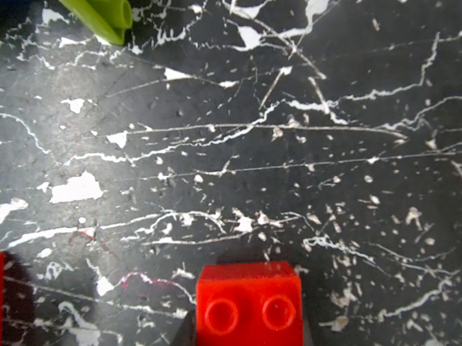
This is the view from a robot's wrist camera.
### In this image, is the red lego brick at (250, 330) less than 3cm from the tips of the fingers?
yep

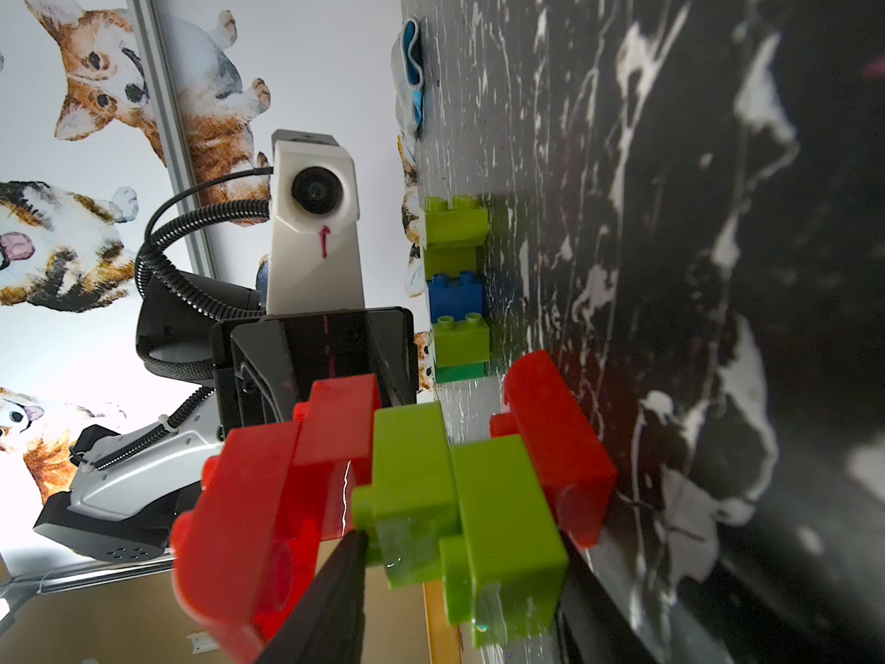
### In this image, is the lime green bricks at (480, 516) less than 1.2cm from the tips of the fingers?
nope

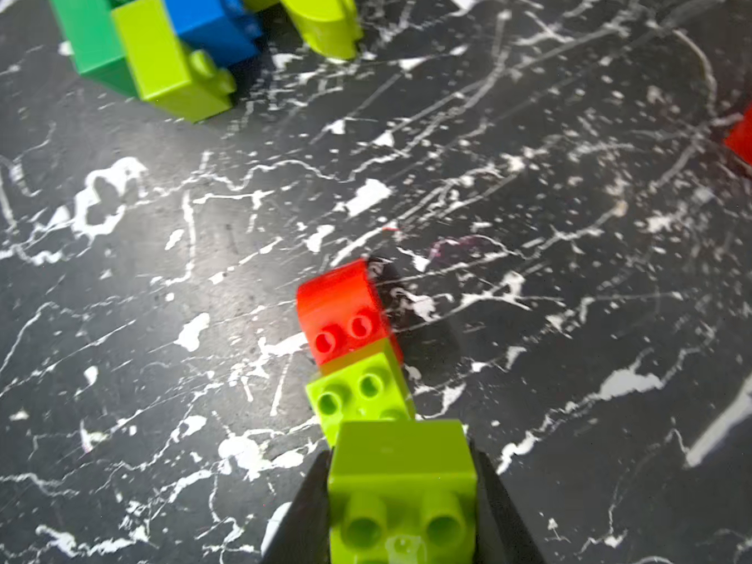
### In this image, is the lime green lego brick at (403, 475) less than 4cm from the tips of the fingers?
yep

